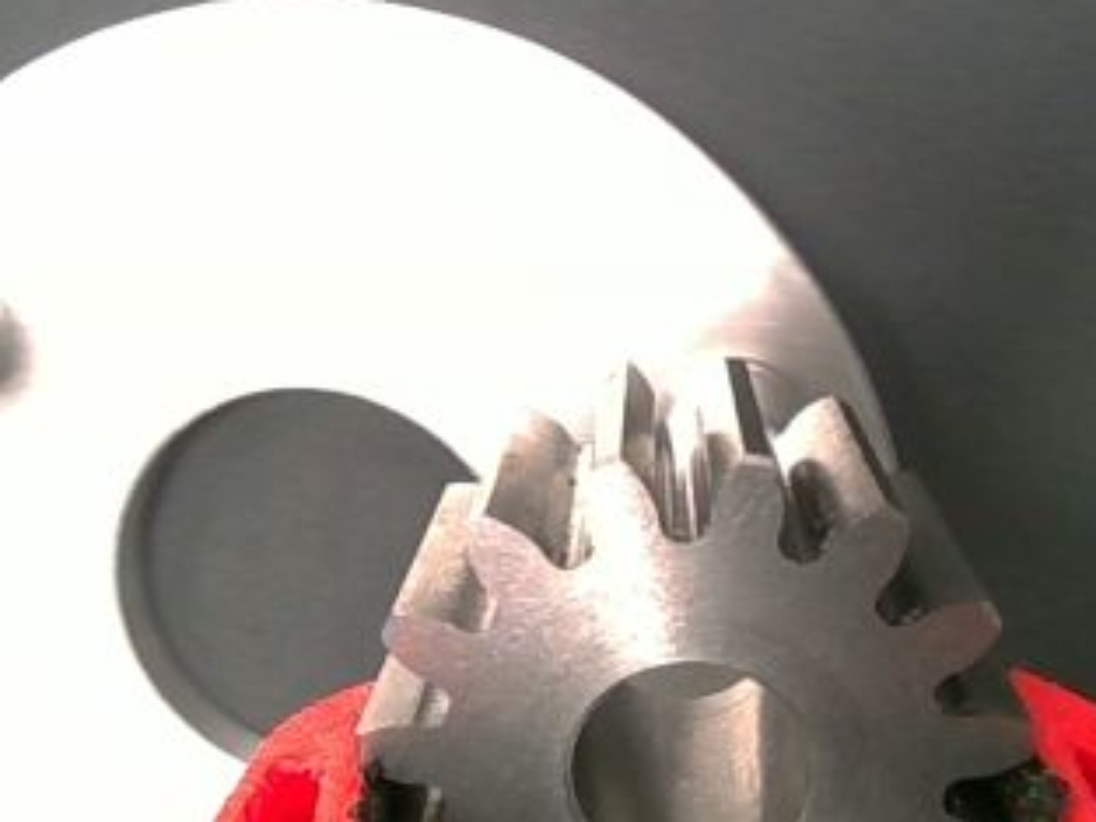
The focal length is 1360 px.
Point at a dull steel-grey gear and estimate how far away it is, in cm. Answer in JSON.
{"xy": [698, 813], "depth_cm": 9.0}
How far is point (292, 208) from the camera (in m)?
0.147
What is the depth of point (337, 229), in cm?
14.7
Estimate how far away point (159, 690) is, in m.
0.163
